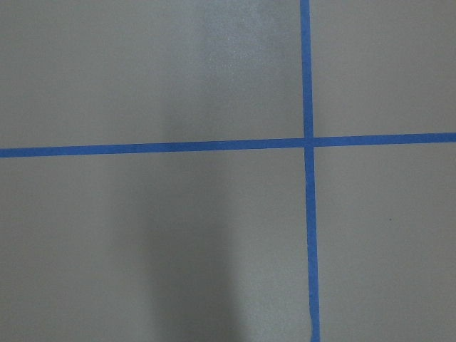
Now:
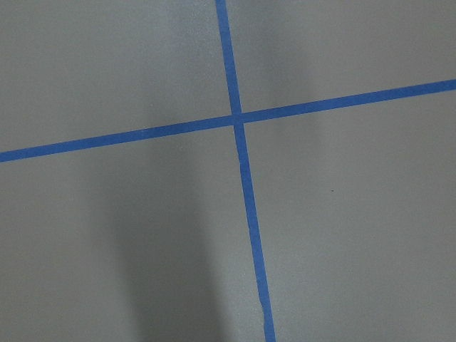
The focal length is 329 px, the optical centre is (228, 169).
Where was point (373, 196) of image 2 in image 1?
[428, 228]
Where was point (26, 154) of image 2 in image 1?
[109, 152]
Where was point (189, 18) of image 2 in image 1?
[275, 46]
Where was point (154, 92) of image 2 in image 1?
[235, 109]
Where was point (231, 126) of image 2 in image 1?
[302, 148]
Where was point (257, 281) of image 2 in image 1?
[310, 295]
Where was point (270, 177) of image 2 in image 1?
[333, 200]
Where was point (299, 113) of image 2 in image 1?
[367, 144]
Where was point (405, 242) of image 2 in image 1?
[455, 276]
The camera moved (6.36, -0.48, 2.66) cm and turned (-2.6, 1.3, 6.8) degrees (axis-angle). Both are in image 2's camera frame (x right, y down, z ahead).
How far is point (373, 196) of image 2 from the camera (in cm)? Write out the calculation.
Same point in image 1: (428, 228)
Lens distortion: small
Corrected for the turn = (428, 228) rotated by (2.6, -1.3, -6.8) degrees = (421, 189)
Parallax in x = 421 - 373 = 48 px
Pixels from centre = 421 - 228 = 193 px
Depth = (focal length * move right - pixels from centre * move ahead) / parallax = (329 * 6.36 - 193 * 2.66) / 48 = (2092.44 - 513.38) / 48 = 1579.06 / 48 = 32.9 cm
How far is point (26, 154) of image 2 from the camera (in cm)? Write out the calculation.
Same point in image 1: (109, 152)
Lens distortion: small
Corrected for the turn = (109, 152) rotated by (2.6, -1.3, -6.8) degrees = (98, 152)
Parallax in x = 98 - 26 = 72 px
Pixels from centre = 98 - 228 = -130 px
Depth = (focal length * move right - pixels from centre * move ahead) / parallax = (329 * 6.36 - (-130) * 2.66) / 72 = (2092.44 - (-345.8)) / 72 = 2438.24 / 72 = 33.9 cm
